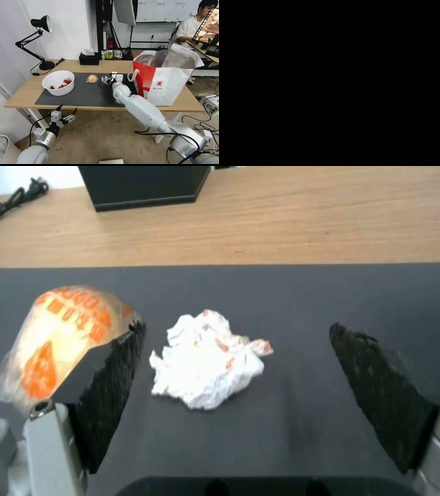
**Estimate, in the real 3D scene, the distance from the crumpled white tissue at pixel x=209, y=359 to point x=335, y=399.
A. 9 cm B. 26 cm C. 15 cm**
A.

**What distance is there between the dark mat at pixel x=283, y=298 and point x=141, y=288?
A. 27 cm B. 15 cm C. 85 cm D. 48 cm**
B.

**Can you tell if the dark mat at pixel x=283, y=298 is more than 50 cm away from the camera?
A. No B. Yes**
A.

**Work out how far point x=422, y=436 is from the camera's viewpoint.
A. 4 cm B. 7 cm C. 11 cm D. 3 cm**
B.

**At what distance from the camera does the crumpled white tissue at pixel x=209, y=359 appear?
A. 23 cm B. 34 cm C. 16 cm D. 51 cm**
C.

**How far is point x=141, y=288 from where the picture was taken?
A. 60 cm B. 39 cm C. 16 cm D. 25 cm**
D.

**Distance from camera to point x=339, y=246 minus distance to point x=421, y=474: what is it?
A. 8 cm B. 18 cm**
B.

